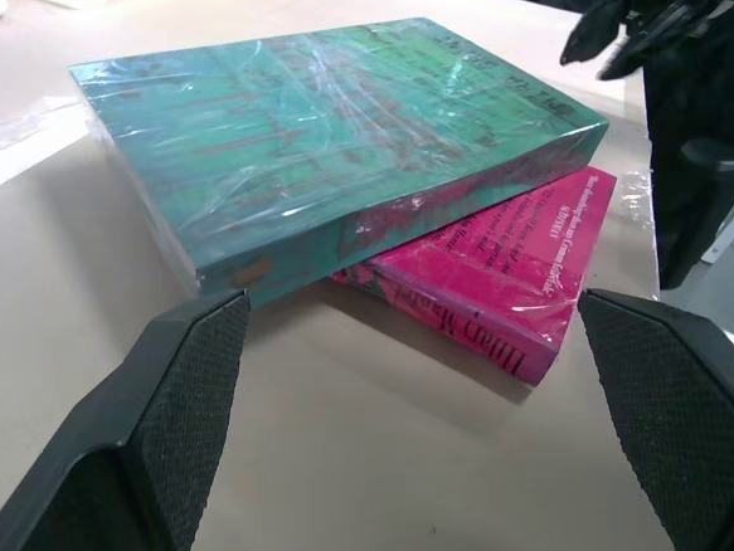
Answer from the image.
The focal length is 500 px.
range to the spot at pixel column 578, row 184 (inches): 11
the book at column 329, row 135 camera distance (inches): 9
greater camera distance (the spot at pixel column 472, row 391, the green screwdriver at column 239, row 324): Not visible.
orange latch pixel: Not in view.
